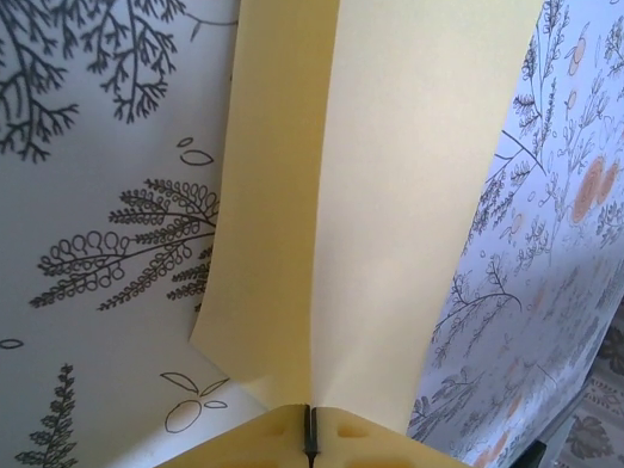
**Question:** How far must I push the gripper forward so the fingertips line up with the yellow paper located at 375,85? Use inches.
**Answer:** About 1.1 inches.

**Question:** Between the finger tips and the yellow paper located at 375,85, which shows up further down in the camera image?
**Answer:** The finger tips.

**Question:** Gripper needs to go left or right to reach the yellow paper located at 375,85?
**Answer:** Right.

